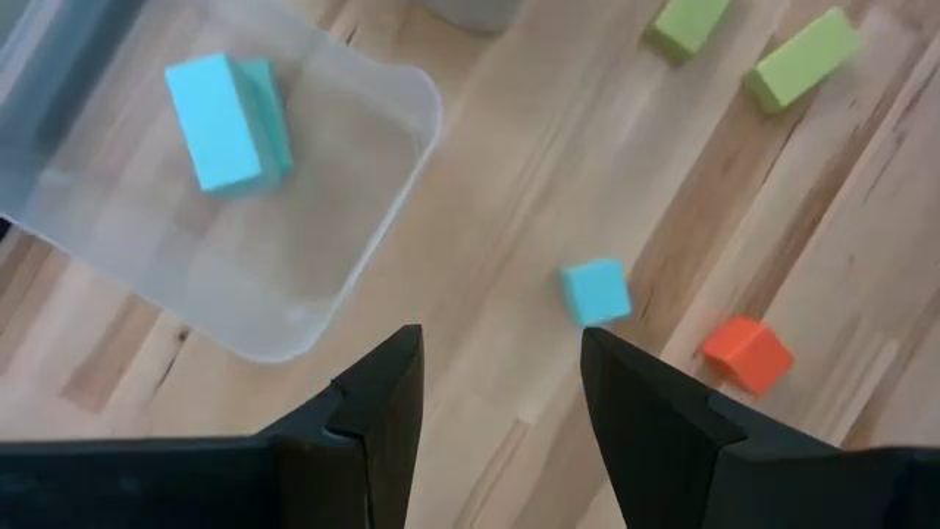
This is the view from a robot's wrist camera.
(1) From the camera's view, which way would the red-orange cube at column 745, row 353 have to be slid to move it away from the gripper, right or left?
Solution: Right
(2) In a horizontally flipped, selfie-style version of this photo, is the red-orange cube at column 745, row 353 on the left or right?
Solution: Left
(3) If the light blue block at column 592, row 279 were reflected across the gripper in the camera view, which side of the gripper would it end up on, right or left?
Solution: Left
